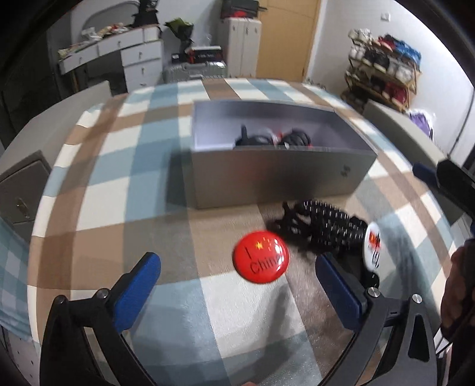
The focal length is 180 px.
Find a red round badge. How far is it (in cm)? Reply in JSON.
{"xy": [260, 257], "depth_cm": 13.3}
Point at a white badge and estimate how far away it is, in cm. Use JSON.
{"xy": [373, 246], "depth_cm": 12.0}
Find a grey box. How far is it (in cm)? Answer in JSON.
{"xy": [267, 175], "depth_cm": 14.2}
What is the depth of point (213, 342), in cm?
9.8
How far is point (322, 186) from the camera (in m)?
0.166
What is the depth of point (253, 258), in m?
0.133
